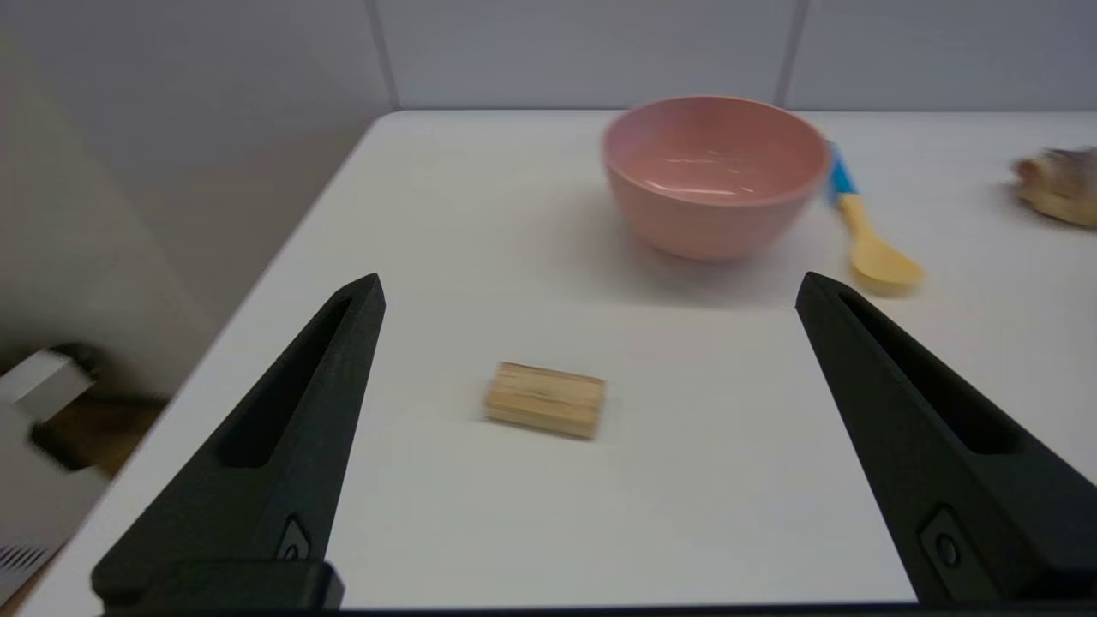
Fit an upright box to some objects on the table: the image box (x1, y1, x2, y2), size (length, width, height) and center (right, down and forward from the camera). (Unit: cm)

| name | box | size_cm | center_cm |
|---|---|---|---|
| wooden block | [486, 362, 605, 439] | [6.0, 3.1, 1.6] | [-0.1, 5.2, 30.1] |

